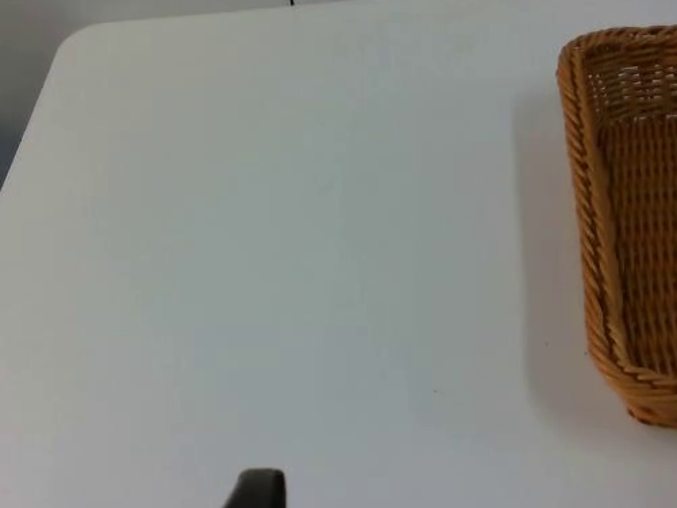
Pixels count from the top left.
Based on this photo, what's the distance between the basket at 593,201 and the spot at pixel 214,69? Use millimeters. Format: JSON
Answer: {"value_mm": 362}
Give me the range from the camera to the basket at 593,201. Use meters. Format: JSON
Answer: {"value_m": 0.469}
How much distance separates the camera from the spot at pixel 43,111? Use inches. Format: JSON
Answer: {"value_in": 27.1}
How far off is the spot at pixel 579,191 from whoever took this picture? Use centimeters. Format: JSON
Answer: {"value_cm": 47.8}
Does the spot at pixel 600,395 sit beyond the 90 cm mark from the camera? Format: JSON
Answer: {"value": false}
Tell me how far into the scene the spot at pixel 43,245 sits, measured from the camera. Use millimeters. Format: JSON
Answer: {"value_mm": 578}
